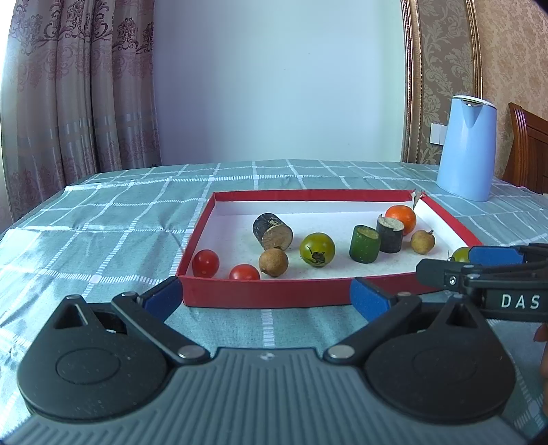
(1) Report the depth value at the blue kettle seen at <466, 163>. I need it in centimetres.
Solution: 42.0 centimetres.
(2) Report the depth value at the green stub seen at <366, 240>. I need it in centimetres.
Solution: 24.2 centimetres.
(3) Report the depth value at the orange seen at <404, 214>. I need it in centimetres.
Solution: 28.6 centimetres.
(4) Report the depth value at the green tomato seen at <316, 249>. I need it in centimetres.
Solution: 23.3 centimetres.
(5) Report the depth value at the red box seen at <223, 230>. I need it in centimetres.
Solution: 31.4 centimetres.
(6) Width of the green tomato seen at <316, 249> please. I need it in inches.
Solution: 1.3 inches.
